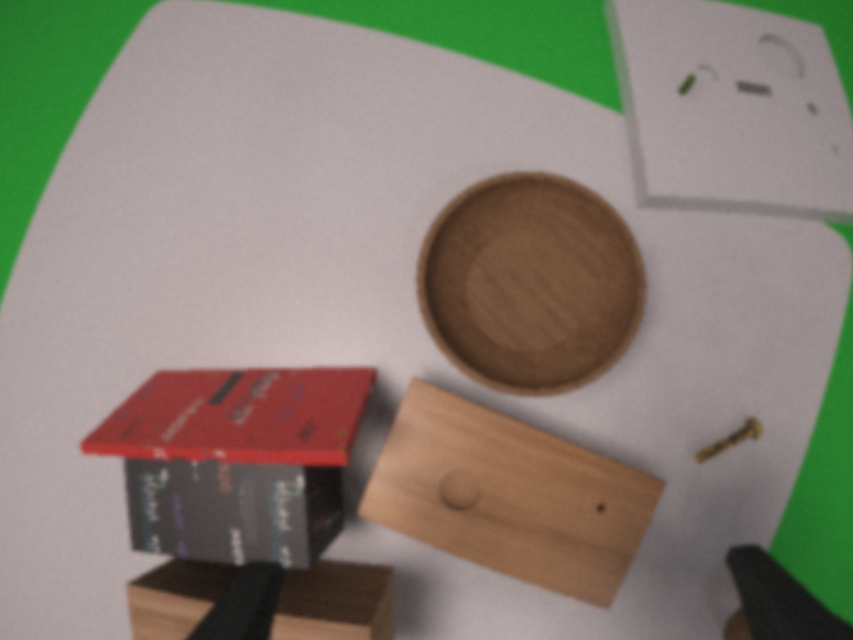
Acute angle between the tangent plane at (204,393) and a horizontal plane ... 63 deg
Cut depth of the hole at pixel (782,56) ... 0.3 inches
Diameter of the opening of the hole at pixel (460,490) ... 0.7 inches
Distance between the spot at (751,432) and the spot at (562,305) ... 4.3 inches
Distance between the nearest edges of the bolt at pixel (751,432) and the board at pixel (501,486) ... 0.8 inches
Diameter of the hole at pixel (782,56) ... 1.3 inches
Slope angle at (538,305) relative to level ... 0 deg
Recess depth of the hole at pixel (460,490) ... 0.2 inches
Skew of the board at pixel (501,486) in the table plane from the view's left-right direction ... 23 deg
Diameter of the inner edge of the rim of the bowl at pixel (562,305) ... 3.5 inches
